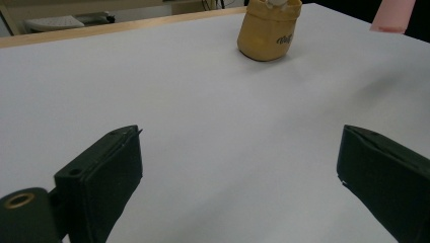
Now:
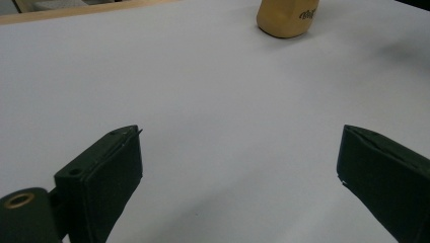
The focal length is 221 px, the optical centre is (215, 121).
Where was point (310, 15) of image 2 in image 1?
[287, 40]
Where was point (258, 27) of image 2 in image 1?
[239, 51]
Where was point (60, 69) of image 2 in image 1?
[42, 94]
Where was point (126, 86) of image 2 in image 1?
[107, 111]
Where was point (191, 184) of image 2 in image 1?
[166, 211]
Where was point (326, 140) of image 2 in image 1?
[299, 162]
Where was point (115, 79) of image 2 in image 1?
[97, 104]
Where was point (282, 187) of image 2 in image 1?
[255, 211]
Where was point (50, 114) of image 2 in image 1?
[29, 142]
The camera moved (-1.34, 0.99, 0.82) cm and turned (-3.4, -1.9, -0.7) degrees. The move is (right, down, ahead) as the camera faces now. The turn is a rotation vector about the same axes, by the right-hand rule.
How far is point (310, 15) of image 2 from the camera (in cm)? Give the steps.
Match in image 1: (287, 40)
Lens distortion: small
Corrected for the turn = (287, 40) rotated by (3.4, 1.9, 0.7) degrees = (298, 25)
Parallax in x = 298 - 310 = -12 px
Pixels from centre = 298 - 215 = 83 px
Depth = (focal length * move right - pixels from centre * move ahead) / parallax = (221 * (-1.34) - 83 * 0.82) / (-12) = (-296.14 - 68.06) / (-12) = -364.2 / (-12) = 30.3 cm
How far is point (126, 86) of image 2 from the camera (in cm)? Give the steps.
Match in image 1: (107, 111)
Lens distortion: small
Corrected for the turn = (107, 111) rotated by (3.4, 1.9, 0.7) degrees = (116, 97)
Parallax in y = 97 - 86 = 11 px
Pixels from centre = 97 - 121 = -24 px
Depth = (focal length * move down - pixels from centre * move ahead) / parallax = (221 * 0.99 - (-24) * 0.82) / 11 = (218.79 - (-19.68)) / 11 = 238.47 / 11 = 21.7 cm
